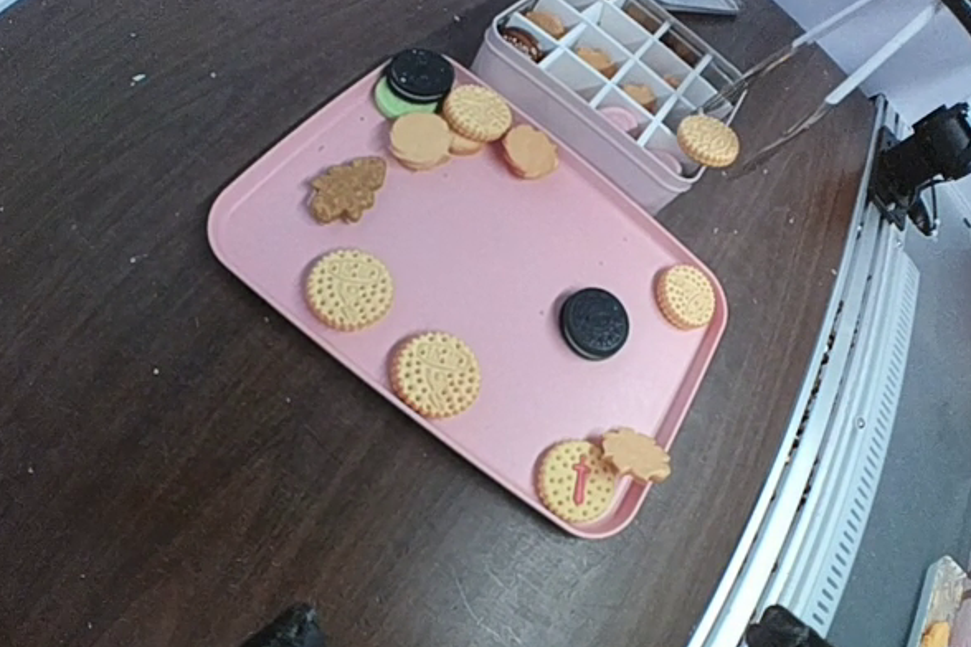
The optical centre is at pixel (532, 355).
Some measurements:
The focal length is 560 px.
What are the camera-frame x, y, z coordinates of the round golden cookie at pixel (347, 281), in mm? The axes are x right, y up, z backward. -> (-101, 41, -291)
